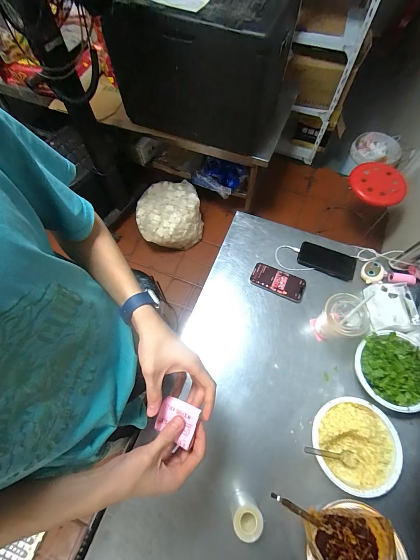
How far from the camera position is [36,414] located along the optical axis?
0.300m

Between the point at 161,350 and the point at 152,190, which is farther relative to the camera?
the point at 152,190

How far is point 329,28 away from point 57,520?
2.081 metres

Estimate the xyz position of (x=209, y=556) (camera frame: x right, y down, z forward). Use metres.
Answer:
(-0.002, 0.531, 0.515)

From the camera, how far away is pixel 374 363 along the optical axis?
2.004 ft

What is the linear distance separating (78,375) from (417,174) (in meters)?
2.442

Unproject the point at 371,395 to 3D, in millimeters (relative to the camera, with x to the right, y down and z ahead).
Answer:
(357, 255, 596)

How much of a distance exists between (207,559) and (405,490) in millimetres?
426

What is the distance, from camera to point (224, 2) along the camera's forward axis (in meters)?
0.914

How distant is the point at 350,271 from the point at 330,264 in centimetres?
5.4

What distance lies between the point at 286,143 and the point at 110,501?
2.294 m

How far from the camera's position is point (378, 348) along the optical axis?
0.618 m

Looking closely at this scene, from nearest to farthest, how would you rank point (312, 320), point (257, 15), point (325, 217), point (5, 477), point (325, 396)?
point (5, 477) → point (325, 396) → point (312, 320) → point (257, 15) → point (325, 217)

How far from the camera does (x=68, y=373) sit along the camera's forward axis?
0.338 metres

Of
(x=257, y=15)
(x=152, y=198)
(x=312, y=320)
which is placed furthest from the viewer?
(x=152, y=198)

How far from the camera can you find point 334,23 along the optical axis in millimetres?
1399

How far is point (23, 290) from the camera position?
25.5cm

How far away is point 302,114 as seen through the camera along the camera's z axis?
1.833 m

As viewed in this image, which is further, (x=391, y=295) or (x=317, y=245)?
(x=317, y=245)

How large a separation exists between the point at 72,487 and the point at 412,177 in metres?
2.518

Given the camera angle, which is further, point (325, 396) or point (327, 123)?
point (327, 123)

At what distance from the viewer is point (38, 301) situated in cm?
27.3

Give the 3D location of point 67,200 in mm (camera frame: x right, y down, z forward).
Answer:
(-187, -103, 352)
